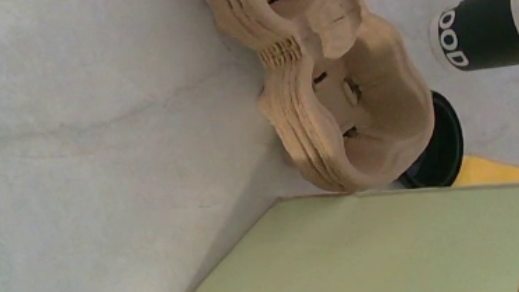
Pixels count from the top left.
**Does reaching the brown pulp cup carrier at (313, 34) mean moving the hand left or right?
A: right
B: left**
A

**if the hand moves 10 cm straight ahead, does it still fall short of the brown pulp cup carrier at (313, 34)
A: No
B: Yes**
B

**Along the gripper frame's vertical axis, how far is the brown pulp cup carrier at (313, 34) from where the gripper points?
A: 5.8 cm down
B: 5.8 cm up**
A

